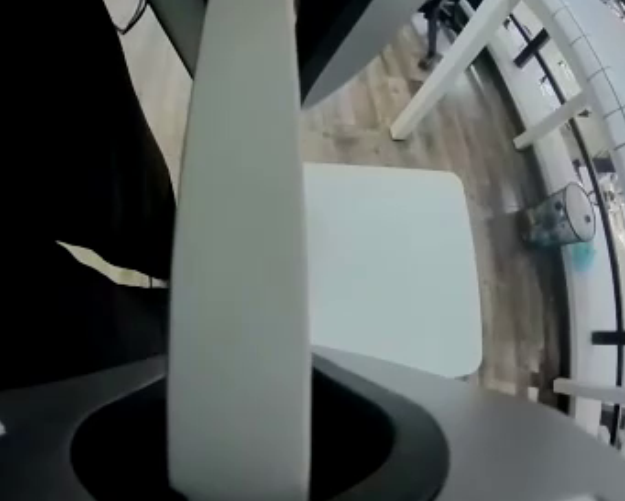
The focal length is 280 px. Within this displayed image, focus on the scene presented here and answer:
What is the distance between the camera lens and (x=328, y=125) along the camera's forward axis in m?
0.964

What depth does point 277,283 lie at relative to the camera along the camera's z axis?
0.154 feet

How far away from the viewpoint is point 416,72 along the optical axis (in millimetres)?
1118

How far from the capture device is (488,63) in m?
1.254

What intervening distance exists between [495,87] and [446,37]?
38.5 centimetres

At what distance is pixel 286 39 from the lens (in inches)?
2.17

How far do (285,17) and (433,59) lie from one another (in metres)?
1.507

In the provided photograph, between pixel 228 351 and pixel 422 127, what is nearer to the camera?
pixel 228 351

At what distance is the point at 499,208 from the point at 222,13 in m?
1.318

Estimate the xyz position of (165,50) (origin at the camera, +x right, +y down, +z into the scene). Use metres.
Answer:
(-0.599, -0.835, 0.866)

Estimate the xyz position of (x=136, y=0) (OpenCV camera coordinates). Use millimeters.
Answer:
(-838, -1224, 850)

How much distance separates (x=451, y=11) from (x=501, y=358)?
156.9 cm

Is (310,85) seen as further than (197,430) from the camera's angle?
Yes

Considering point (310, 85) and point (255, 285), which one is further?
point (310, 85)

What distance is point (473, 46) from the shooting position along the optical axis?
55.8 centimetres

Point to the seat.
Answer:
[393,270]

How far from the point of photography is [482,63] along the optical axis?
123.6 centimetres

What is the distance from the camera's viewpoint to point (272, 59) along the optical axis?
53 mm
